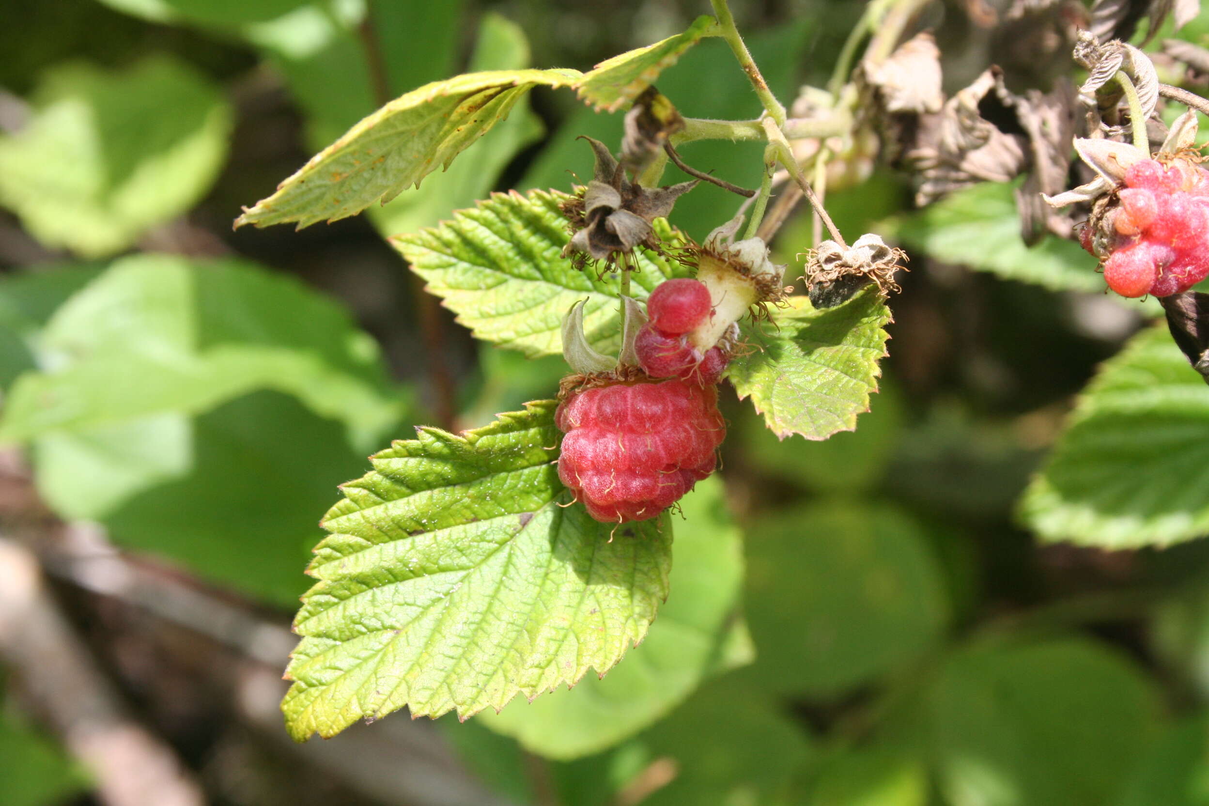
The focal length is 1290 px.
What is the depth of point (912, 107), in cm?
13.0
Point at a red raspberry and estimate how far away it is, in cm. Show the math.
Position in the image: (637, 446)
Edges: (559, 474), (720, 416)
Size in the image = √((720 - 559)² + (474 - 416)²) = 171 px
Actual size ≈ 1.4 cm
Depth = focal length × actual size / size in the image = 1290 × 1.4 / 171 = 10.6 cm
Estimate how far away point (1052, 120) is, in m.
0.129
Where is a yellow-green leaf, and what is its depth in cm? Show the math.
Position in the image: (398, 145)
Edges: (236, 225), (577, 70)
Size in the image = √((577 - 236)² + (225 - 70)²) = 375 px
Actual size ≈ 3.0 cm
Depth = focal length × actual size / size in the image = 1290 × 3.0 / 375 = 10.3 cm
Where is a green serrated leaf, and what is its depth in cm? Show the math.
Position in the image: (467, 581)
Edges: (296, 650), (666, 519)
Size in the image = √((666 - 296)² + (650 - 519)²) = 393 px
Actual size ≈ 3.4 cm
Depth = focal length × actual size / size in the image = 1290 × 3.4 / 393 = 11.2 cm
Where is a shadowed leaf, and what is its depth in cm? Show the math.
Position in the image: (814, 365)
Edges: (756, 407), (889, 311)
Size in the image = √((889 - 756)² + (407 - 311)²) = 164 px
Actual size ≈ 1.4 cm
Depth = focal length × actual size / size in the image = 1290 × 1.4 / 164 = 11.0 cm
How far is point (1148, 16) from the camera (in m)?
0.131
